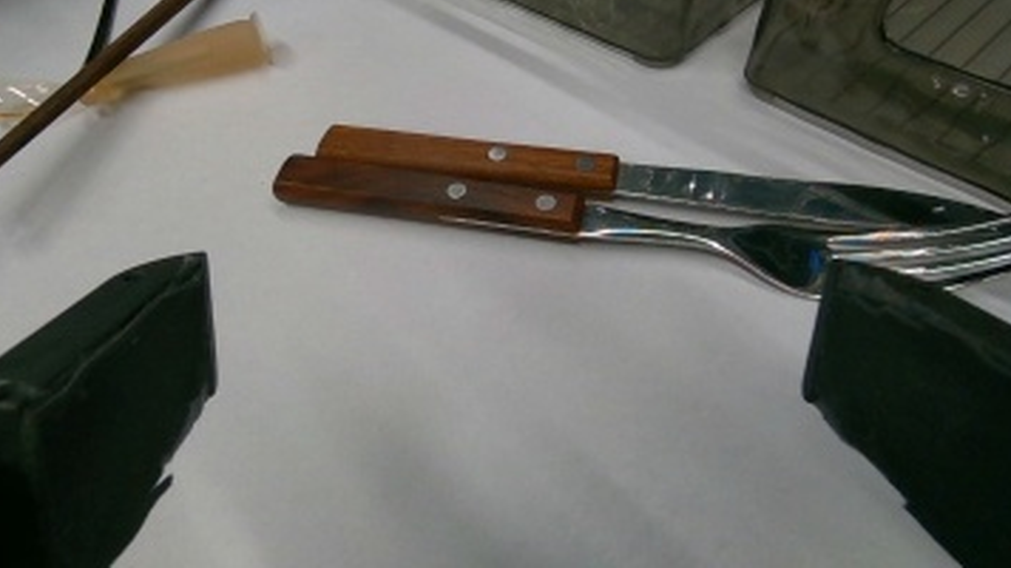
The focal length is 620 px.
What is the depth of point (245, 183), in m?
0.213
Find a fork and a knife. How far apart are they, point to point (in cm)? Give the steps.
Fork: at (952, 257), depth: about 15.2 cm
Knife: at (543, 166), depth: about 18.4 cm
Offset across the image: about 10.0 cm
Depth offset = 18.4 - 15.2 = 3.2 cm
Straight-line distance = sqrt(offset across the image^2 + depth offset^2) = sqrt(10.0^2 + 3.2^2) = 10.5 cm
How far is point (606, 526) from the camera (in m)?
0.128
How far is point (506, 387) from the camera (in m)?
0.151
